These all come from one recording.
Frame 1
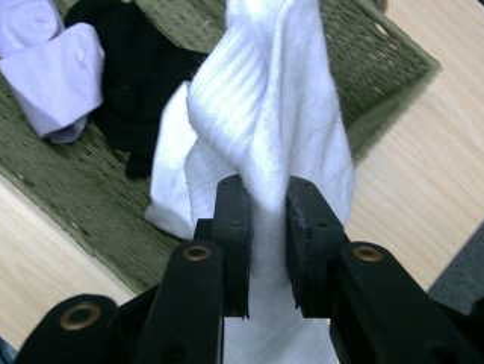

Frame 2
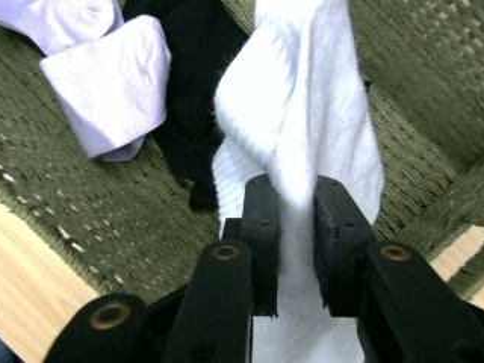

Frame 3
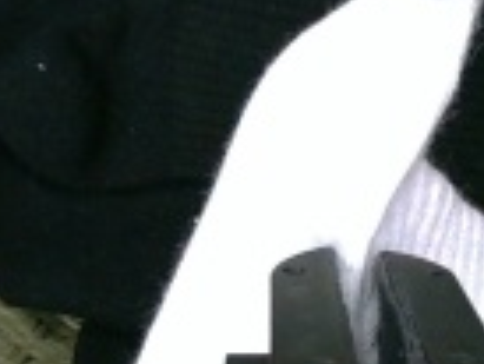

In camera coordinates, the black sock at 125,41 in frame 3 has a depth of 7.8 inches.
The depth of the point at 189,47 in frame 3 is 7.7 inches.
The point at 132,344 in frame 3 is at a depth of 7.7 inches.
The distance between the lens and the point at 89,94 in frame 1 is 11.6 inches.
